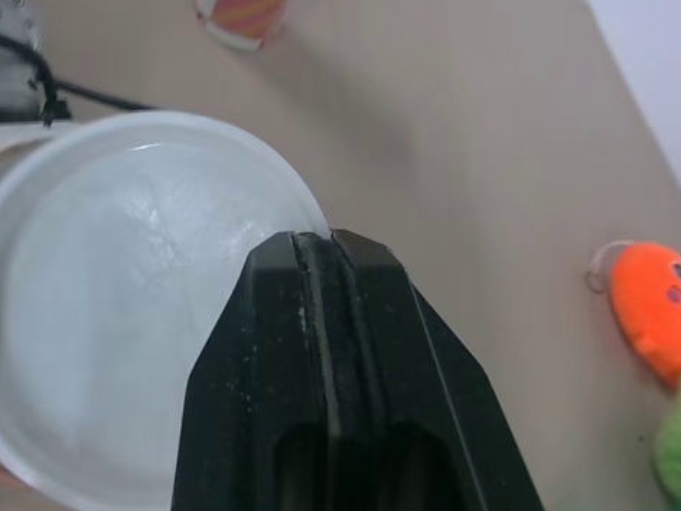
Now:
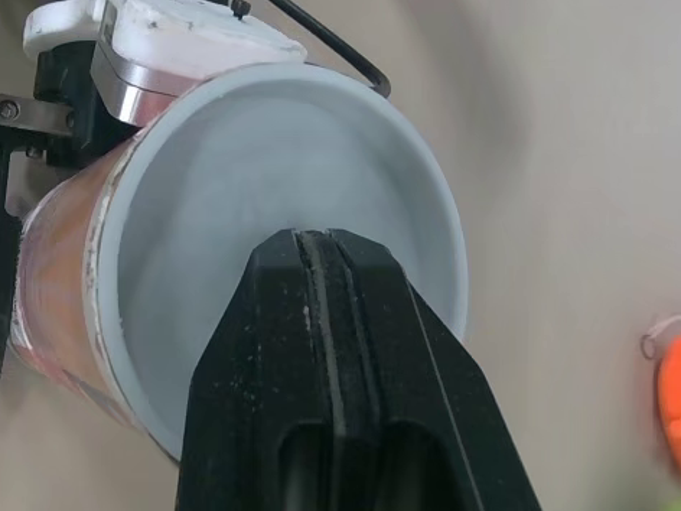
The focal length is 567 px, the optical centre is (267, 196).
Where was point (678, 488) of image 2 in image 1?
[669, 400]
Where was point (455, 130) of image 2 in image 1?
[338, 155]
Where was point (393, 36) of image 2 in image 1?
[255, 97]
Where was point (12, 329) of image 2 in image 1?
out of view
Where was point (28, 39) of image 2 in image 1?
out of view
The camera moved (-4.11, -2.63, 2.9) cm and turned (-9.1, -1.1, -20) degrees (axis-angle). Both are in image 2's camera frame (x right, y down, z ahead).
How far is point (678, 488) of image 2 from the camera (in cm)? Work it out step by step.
Same point in image 1: (669, 400)
Lens distortion: too large to triangulate
Depth by eye ≈ 36.2 cm
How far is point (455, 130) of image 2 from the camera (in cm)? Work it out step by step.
Same point in image 1: (338, 155)
Lens distortion: small
Without the rotation = (338, 155) rotated by (9.1, 1.1, 20) degrees = (376, 94)
Shift in x = 376 − 455 = -79 px
Pixels from centre = 376 − 267 = 109 px
Depth = (focal length × move right − pixels from centre × move ahead) ÷ shift = (567 × (-4.11) − 109 × 2.9) ÷ (-79) = (-2330.37 − 316.1) ÷ (-79) = -2646.47 ÷ (-79) = 33.5 cm
